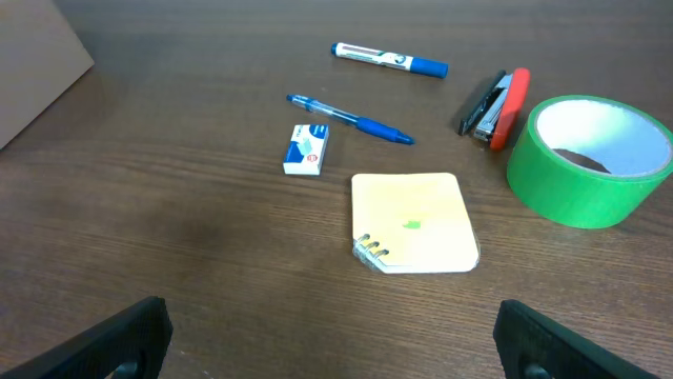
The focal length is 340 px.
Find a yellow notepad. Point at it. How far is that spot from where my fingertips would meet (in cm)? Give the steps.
Where the fingertips would meet: at (332, 313), depth ~ 9.5 cm
Yellow notepad: at (414, 237), depth ~ 23.2 cm
Forward = object depth - fingertip depth = 23.2 - 9.5 = 13.7 cm
Right of the fingertips ~ 5.5 cm
Down from the fingertips ~ -0.2 cm
Total distance = sqrt(forward**2 + right**2 + down**2) = sqrt(13.7**2 + 5.5**2 + (-0.2)**2) = 14.8 cm
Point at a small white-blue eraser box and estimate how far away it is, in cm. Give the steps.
Location: (302, 163)
Edge pixels: (289, 145), (323, 153)
Span in the image = sqrt((323 - 289)**2 + (153 - 145)**2) = 35 px
Real span ~ 3.1 cm
Depth = focal length * real span / span in the image = 340 * 3.1 / 35 = 30.1 cm
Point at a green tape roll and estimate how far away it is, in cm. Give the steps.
Location: (578, 135)
Edge pixels: (562, 223), (620, 104)
Span in the image = sqrt((620 - 562)**2 + (223 - 104)**2) = 132 px
Real span ~ 9.8 cm
Depth = focal length * real span / span in the image = 340 * 9.8 / 132 = 25.2 cm
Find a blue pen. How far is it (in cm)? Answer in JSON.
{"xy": [368, 125], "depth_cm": 31.7}
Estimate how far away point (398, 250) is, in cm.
22.7
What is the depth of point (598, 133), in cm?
26.6
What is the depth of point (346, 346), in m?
0.20
